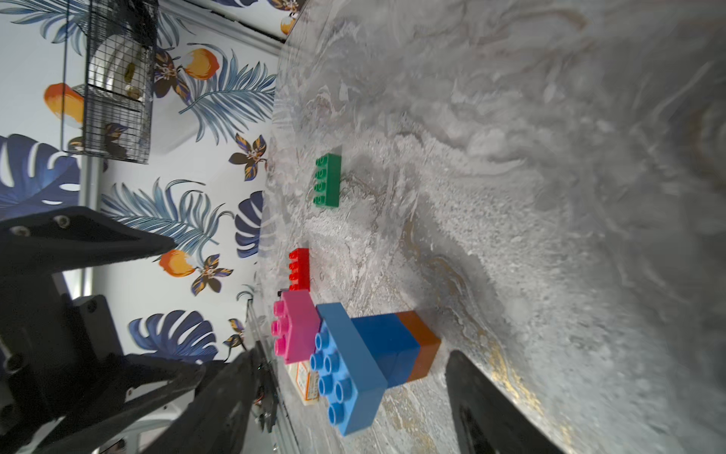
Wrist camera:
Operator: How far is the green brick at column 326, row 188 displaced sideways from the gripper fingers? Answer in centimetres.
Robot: left by 3.5 centimetres
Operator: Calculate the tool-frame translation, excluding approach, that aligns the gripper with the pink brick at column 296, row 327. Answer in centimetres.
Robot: left by 3.5 centimetres, down by 3.4 centimetres
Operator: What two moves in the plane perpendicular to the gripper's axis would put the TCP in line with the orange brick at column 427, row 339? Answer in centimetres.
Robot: right by 5.0 centimetres, down by 5.6 centimetres
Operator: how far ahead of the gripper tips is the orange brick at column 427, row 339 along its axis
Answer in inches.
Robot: 2.3 inches
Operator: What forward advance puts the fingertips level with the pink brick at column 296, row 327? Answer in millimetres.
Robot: 49 millimetres
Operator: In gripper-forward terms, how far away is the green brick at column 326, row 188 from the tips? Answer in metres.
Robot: 0.243 metres
